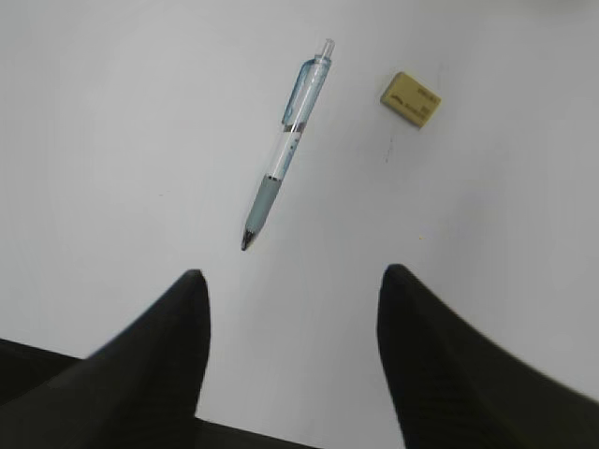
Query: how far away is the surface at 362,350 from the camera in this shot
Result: 34.3 centimeters
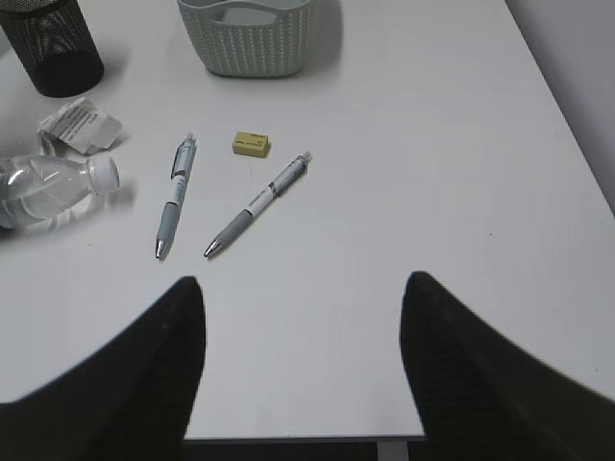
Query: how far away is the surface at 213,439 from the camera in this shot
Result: 30.8 centimeters
